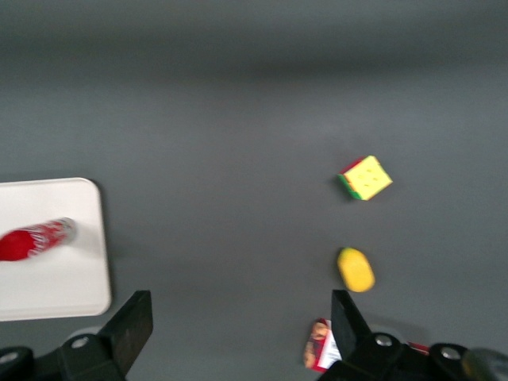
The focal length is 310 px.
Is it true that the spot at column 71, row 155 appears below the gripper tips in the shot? no
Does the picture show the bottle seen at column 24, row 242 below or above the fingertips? above
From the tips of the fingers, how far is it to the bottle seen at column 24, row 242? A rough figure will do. 17 inches
